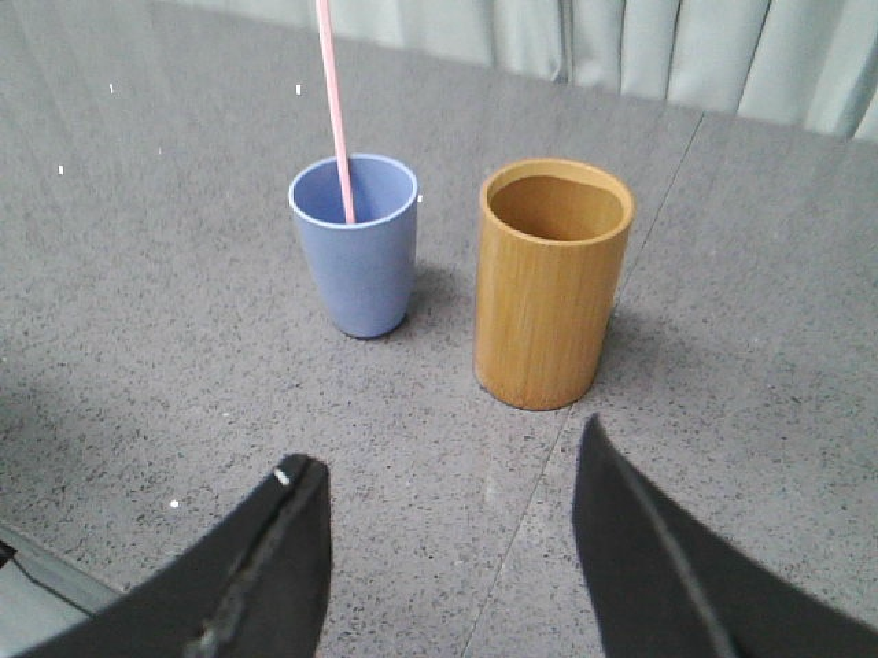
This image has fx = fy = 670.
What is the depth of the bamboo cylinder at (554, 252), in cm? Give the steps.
Real size ≈ 14.9 cm
Edges: (548, 408), (559, 159)
Size in pixels = sqrt((559 - 548)^2 + (408 - 159)^2) = 249 px
Distance = focal length * real size / size in pixels = 670 * 14.9 / 249 = 40.1 cm
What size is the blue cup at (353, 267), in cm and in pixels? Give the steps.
Real size ≈ 12.1 cm
Edges: (353, 154), (353, 336)
Size in pixels = 336 - 154 = 182 px
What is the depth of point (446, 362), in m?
0.450
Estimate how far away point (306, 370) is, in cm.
44.7
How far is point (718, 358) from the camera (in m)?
0.451
